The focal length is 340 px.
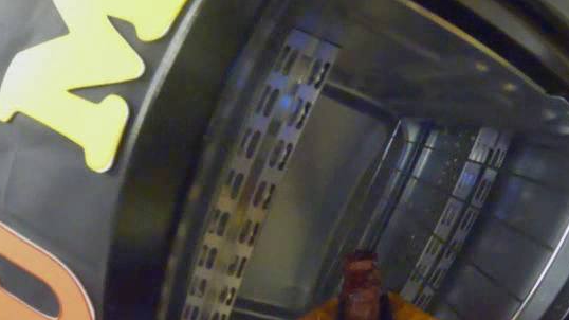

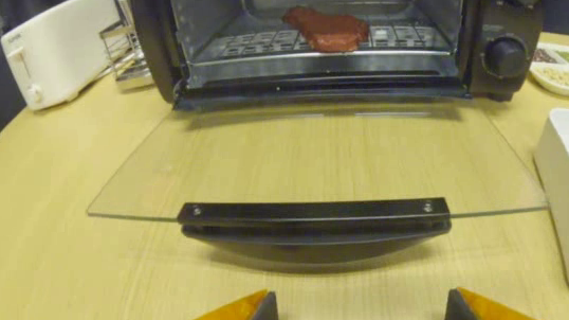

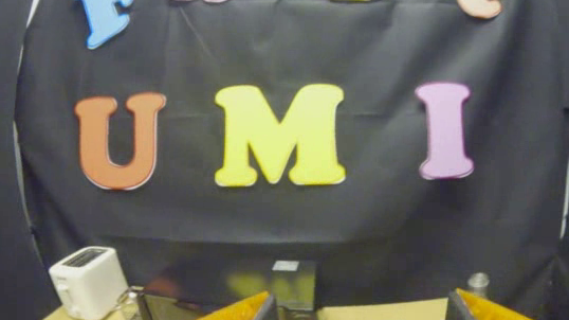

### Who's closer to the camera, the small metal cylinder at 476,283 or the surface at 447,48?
The small metal cylinder at 476,283

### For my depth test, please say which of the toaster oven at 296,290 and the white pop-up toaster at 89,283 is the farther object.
The white pop-up toaster

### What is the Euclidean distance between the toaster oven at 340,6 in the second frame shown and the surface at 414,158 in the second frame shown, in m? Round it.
0.31 meters

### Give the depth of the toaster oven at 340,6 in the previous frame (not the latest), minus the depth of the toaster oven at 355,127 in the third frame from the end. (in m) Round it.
0.14 meters

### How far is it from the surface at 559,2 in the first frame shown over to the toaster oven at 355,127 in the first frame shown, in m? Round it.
0.23 meters

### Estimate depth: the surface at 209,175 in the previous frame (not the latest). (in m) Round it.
0.26 meters

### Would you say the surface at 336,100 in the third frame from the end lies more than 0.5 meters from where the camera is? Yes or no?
No

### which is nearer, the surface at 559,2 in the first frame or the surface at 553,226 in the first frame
The surface at 559,2 in the first frame

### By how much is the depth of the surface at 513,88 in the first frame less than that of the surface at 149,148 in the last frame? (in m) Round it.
0.84 meters

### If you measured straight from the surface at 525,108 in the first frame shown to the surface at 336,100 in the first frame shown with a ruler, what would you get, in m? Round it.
0.18 meters

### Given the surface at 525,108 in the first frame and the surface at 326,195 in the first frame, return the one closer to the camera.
The surface at 525,108 in the first frame

